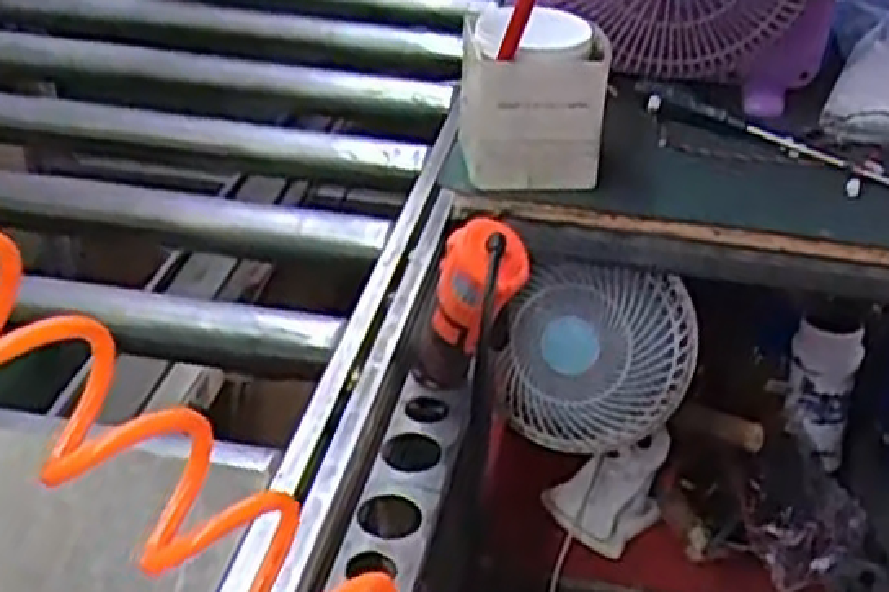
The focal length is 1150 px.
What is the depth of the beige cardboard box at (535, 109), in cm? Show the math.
Edge pixels: (538, 5), (538, 190)
Physical size ≈ 15.1 cm
Size in the image = 190 - 5 = 185 px
Depth = focal length · physical size / size in the image = 1150 · 15.1 / 185 = 93.9 cm
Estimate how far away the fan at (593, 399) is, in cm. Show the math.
Edge pixels: (604, 265), (604, 557)
Physical size ≈ 26.0 cm
Size in the image = 557 - 265 = 292 px
Depth = focal length · physical size / size in the image = 1150 · 26.0 / 292 = 102.4 cm
